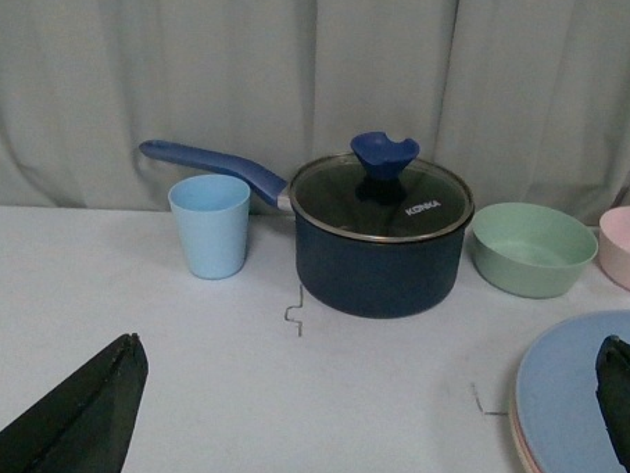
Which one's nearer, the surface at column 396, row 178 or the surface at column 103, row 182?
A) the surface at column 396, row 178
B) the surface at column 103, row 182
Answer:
A) the surface at column 396, row 178
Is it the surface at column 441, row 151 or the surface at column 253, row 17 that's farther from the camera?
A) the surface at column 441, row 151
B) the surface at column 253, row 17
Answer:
A) the surface at column 441, row 151
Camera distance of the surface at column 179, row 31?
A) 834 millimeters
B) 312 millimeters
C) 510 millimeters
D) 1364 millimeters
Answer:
C) 510 millimeters
